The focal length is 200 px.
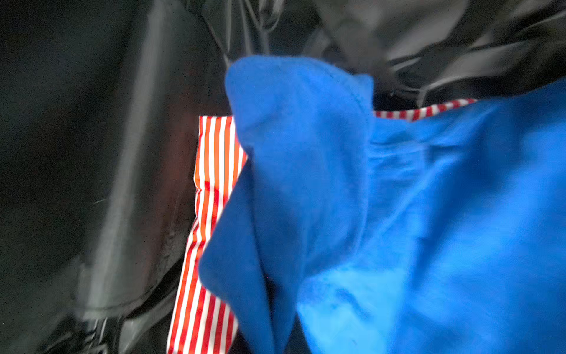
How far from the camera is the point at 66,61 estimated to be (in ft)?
0.375

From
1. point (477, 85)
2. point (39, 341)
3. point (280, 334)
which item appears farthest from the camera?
point (477, 85)

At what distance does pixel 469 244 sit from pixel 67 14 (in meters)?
0.255

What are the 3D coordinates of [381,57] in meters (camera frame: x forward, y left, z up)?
(0.171, -0.095, 0.098)

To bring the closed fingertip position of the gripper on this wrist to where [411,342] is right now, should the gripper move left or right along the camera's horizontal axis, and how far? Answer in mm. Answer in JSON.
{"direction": "right", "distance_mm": 48}

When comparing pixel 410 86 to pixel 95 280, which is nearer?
pixel 95 280

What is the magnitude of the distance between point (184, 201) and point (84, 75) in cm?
10.8

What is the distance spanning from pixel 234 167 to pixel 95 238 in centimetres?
10.8

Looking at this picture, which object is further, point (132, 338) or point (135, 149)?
point (135, 149)

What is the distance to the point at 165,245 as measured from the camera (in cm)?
17.4

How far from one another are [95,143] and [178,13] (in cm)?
11.3

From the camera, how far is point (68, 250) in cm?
13.2

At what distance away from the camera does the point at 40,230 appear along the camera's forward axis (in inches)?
4.63

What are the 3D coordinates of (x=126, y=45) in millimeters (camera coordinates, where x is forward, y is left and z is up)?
(140, 103, 89)

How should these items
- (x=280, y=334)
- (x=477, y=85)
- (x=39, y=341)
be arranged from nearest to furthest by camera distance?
(x=280, y=334) < (x=39, y=341) < (x=477, y=85)

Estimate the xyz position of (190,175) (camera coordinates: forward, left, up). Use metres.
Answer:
(0.188, 0.077, 0.003)

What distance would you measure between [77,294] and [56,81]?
0.130m

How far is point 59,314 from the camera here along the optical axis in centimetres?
13.4

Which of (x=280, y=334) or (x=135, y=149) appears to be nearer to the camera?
(x=280, y=334)

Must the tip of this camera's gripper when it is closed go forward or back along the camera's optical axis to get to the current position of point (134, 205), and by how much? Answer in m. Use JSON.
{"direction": "forward", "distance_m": 0.056}

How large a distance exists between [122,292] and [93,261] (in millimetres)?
32

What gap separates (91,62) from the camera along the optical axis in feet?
0.409

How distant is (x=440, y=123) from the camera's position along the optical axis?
145mm

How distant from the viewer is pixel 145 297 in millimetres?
165

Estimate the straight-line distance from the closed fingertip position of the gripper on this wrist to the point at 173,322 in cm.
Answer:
12.7

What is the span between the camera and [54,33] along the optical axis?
10.8 cm

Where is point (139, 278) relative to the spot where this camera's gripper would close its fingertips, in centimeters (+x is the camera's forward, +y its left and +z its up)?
(6.4, 10.4, -2.3)
